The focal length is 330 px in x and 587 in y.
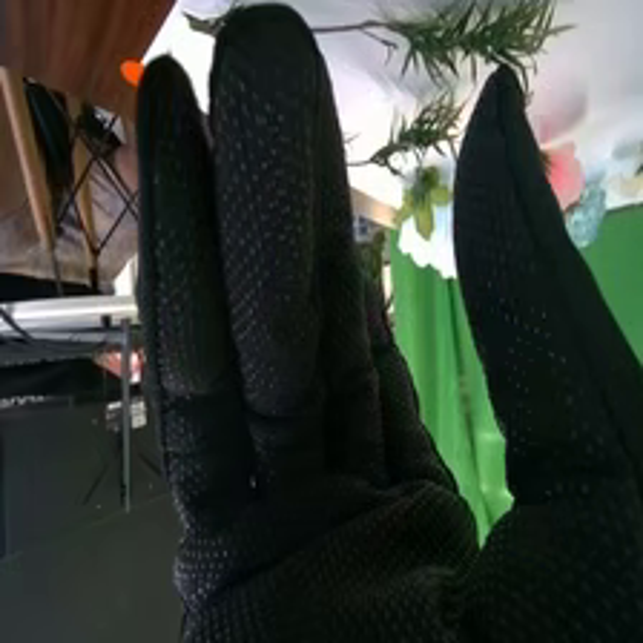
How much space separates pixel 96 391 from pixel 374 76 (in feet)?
2.612

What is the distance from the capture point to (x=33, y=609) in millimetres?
597

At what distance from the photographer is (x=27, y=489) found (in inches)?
24.00

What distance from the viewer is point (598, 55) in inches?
5.75

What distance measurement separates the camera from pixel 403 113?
16.3cm

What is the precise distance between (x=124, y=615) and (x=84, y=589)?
8.7cm

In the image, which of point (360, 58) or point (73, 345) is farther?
point (73, 345)

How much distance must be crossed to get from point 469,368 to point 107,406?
123.5 cm

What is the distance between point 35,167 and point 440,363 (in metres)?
1.350

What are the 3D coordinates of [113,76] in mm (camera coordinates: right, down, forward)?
(-94, -61, 143)

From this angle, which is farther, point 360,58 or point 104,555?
point 104,555

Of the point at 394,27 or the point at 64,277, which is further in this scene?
the point at 64,277

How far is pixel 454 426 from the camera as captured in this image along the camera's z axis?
135.3cm

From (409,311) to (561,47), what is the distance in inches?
52.69

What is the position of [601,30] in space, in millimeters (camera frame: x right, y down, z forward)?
(114, -67, 133)

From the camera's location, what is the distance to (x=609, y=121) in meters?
0.196

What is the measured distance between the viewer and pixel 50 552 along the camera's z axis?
62.0 centimetres

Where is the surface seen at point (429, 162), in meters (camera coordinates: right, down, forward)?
(0.072, -0.061, 0.222)

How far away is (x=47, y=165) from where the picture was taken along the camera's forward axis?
790 mm

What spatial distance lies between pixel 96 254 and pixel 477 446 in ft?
4.548

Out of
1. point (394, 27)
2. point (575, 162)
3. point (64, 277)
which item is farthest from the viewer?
point (64, 277)

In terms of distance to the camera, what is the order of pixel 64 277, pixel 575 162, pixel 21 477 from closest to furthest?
pixel 575 162, pixel 21 477, pixel 64 277

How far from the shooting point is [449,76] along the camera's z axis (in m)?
0.141
